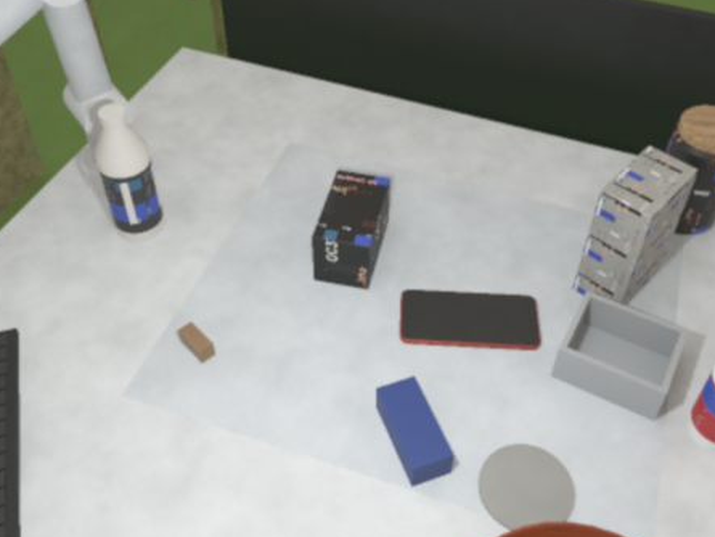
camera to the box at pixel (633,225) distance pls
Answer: ~85.1 centimeters.
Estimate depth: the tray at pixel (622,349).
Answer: ~91.2 centimeters.
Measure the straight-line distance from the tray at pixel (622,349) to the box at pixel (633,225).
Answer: ~14.9 centimeters.
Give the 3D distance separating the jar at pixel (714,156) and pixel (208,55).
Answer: ~78.4 centimeters.
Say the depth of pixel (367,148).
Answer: ~115.0 centimeters.
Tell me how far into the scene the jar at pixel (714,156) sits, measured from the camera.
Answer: ~93.7 centimeters.
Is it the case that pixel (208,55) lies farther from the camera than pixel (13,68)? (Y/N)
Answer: N.
